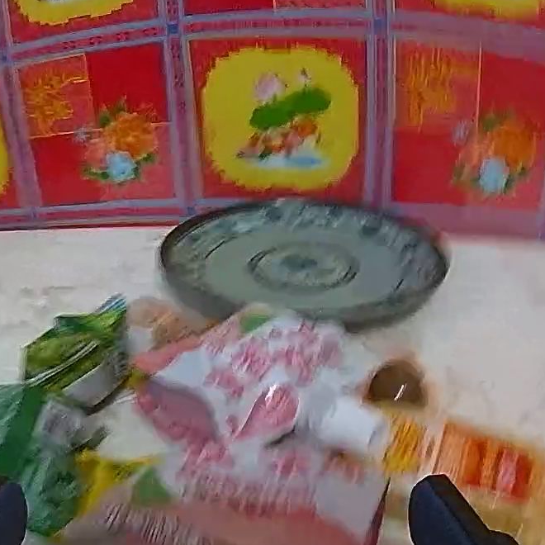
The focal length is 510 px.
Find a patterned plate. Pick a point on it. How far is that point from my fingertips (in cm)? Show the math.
Where the fingertips would meet: at (224, 477), depth ≈ 12.9 cm
Patterned plate: at (353, 266), depth ≈ 30.5 cm
Ahead = object depth - fingertip depth = 30.5 - 12.9 = 17.6 cm
Right of the fingertips ≈ 8.2 cm
Down from the fingertips ≈ -8.0 cm
Total distance = √(ahead² + right² + down²) = √(17.6² + 8.2² + (-8.0)²) = 21.0 cm
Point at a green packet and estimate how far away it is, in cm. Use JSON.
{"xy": [78, 359], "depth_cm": 18.6}
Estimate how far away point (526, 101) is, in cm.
29.2
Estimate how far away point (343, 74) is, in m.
0.317
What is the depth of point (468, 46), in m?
0.282
